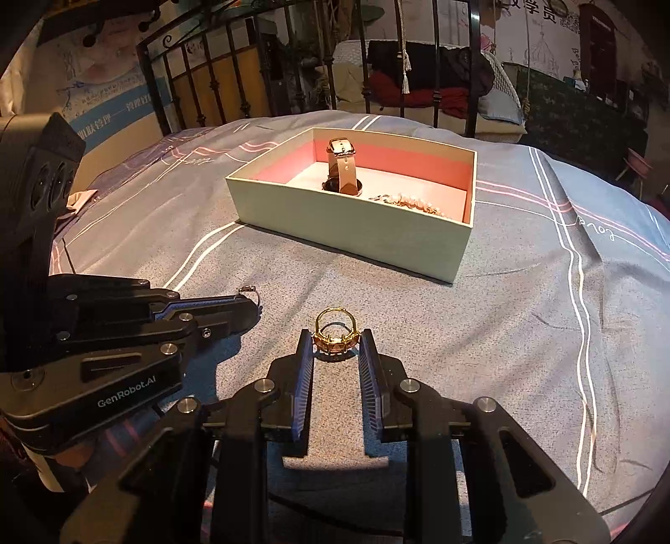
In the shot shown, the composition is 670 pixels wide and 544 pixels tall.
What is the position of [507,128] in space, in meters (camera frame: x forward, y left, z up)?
(0.925, -0.866, 0.708)

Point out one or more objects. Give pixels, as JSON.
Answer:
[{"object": "gold ring", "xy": [335, 330]}]

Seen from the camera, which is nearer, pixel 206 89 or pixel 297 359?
pixel 297 359

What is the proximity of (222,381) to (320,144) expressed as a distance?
280mm

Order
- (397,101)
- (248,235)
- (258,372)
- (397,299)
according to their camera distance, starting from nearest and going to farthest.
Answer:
(258,372) → (397,299) → (248,235) → (397,101)

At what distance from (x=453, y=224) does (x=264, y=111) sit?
0.912 meters

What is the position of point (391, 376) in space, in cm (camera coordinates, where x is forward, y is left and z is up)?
(8.5, -2.1, -3.8)

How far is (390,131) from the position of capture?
14.70 inches

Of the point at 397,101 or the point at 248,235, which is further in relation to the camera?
the point at 397,101

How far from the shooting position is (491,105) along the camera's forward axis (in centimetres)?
94.6

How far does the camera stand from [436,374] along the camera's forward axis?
0.375ft

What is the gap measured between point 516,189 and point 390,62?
1.320m

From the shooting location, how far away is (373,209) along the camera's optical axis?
0.499ft

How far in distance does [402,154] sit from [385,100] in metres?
1.102

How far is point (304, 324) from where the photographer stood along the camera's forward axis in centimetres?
14.4

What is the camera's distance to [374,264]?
17.8 cm

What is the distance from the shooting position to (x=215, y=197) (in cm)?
25.8

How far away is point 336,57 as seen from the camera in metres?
1.196
